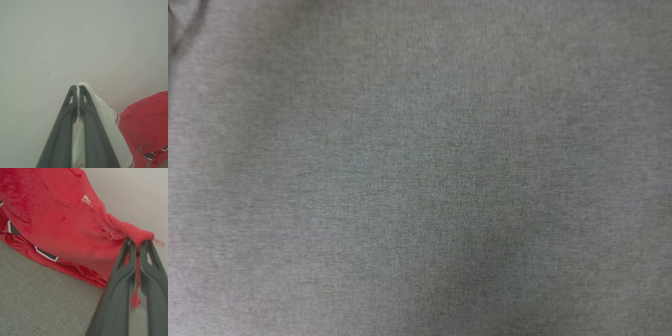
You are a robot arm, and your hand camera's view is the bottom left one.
Estimate how far from the lens the point at (112,196) is.
A) 12.6 inches
B) 17.9 inches
A
the depth at the point at (20,273)?
A) 10.6 inches
B) 6.1 inches
C) 3.5 inches
A
Is the point at (76,296) or the point at (116,188) the nearer one?
A) the point at (116,188)
B) the point at (76,296)
B
